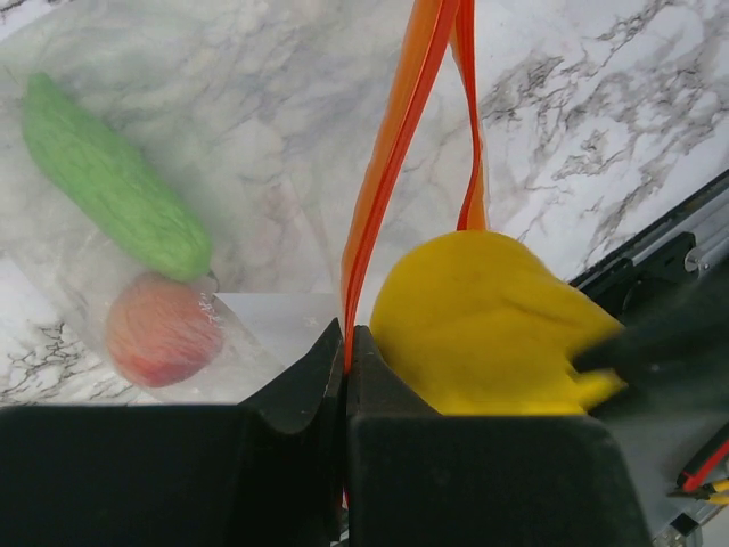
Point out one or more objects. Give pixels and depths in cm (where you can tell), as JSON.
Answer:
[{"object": "orange-red zipper", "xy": [393, 137]}, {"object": "red-orange round fruit", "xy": [163, 331], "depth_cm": 28.5}, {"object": "lemon", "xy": [478, 331]}, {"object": "green cucumber", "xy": [114, 177], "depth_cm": 25.5}]

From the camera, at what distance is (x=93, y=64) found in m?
0.251

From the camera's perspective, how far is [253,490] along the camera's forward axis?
4.3 centimetres

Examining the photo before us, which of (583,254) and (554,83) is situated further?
(583,254)

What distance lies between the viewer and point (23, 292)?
27.0 cm

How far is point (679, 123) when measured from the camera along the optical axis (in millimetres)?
457

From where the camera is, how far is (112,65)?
0.835ft

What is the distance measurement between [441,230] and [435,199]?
0.089 feet

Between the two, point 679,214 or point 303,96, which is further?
point 679,214

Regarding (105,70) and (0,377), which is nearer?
(105,70)

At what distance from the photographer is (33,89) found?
242 mm

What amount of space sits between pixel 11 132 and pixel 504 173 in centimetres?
34.7

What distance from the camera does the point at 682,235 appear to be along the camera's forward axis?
510 mm

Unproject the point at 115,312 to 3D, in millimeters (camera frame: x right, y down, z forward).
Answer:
(-165, 22, 290)

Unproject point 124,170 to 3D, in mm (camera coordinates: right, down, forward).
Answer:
(-141, -63, 258)

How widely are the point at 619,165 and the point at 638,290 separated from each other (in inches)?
5.66

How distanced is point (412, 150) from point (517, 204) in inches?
4.71

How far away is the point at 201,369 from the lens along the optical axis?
310 millimetres
